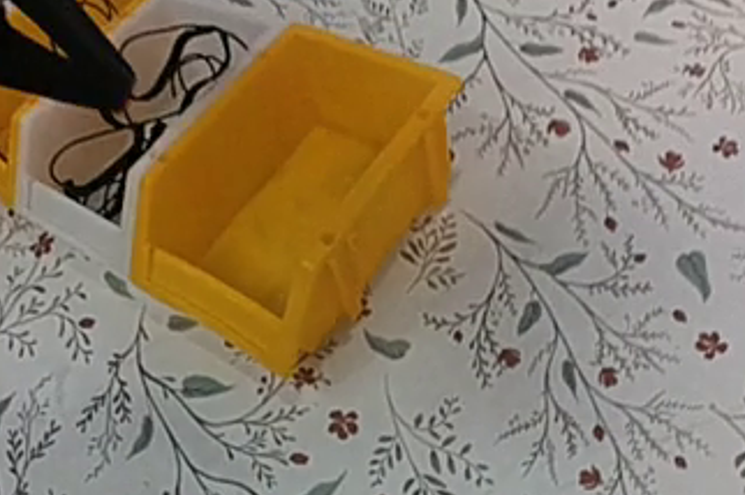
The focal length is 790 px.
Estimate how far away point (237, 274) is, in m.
0.462
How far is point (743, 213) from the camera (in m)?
0.420
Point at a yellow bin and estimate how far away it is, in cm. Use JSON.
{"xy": [292, 188], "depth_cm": 48.5}
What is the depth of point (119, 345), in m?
0.462
